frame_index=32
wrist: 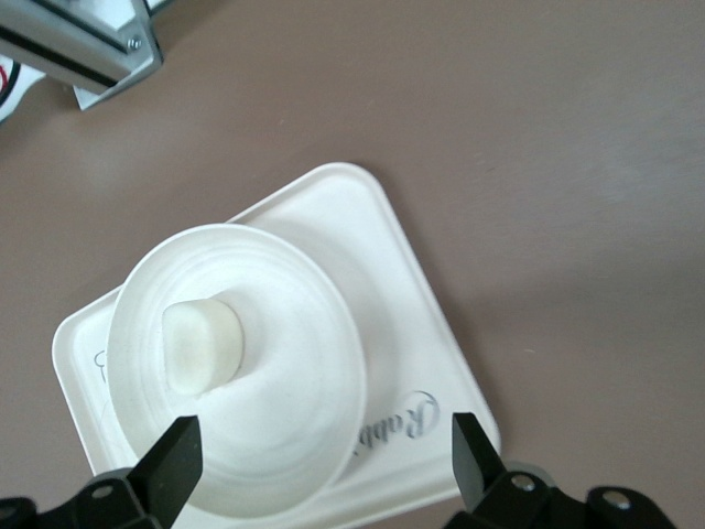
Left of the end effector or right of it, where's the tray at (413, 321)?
Right
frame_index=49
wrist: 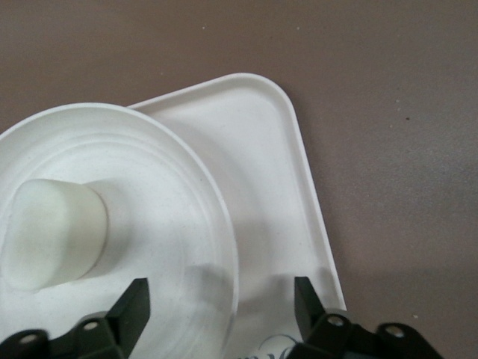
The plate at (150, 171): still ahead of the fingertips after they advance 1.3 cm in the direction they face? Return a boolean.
True
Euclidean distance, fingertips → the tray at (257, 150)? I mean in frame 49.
8.2 cm
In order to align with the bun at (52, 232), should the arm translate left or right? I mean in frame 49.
Left
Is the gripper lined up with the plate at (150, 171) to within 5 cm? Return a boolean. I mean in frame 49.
False
